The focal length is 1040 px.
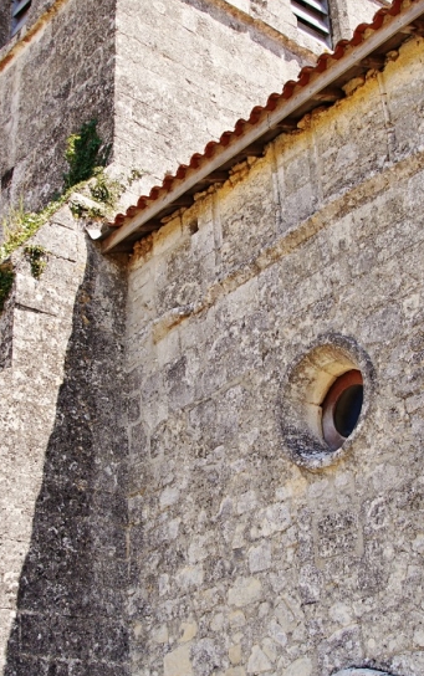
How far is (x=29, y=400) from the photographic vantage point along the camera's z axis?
255 inches

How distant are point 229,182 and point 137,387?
150 centimetres

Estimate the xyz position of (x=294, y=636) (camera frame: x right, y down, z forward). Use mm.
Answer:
(418, 1523, 5216)

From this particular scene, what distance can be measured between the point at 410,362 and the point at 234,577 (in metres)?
1.62

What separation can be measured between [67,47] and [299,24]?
8.93 ft

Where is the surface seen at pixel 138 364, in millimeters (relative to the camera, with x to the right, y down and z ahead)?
(-497, 184, 7053)

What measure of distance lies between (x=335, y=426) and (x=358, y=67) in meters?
1.98

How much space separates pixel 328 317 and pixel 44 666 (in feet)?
8.44

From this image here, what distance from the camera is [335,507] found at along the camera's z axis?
17.1 ft

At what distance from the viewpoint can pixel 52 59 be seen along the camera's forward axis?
9418 millimetres

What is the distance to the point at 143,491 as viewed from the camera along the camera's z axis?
6.64 metres

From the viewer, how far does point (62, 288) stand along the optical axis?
7.02m

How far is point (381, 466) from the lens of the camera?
5.03m

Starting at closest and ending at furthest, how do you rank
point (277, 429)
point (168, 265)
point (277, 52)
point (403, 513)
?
point (403, 513) → point (277, 429) → point (168, 265) → point (277, 52)

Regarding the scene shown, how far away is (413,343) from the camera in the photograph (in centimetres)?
506

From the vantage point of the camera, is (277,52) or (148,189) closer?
(148,189)

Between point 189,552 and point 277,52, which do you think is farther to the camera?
point 277,52

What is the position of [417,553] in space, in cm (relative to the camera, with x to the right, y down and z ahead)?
(94, 99, 471)

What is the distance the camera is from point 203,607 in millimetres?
5865

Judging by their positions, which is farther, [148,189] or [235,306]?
[148,189]

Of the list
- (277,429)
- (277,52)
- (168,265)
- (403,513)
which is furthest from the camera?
(277,52)

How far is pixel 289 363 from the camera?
5790mm

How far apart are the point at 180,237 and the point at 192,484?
68.2 inches
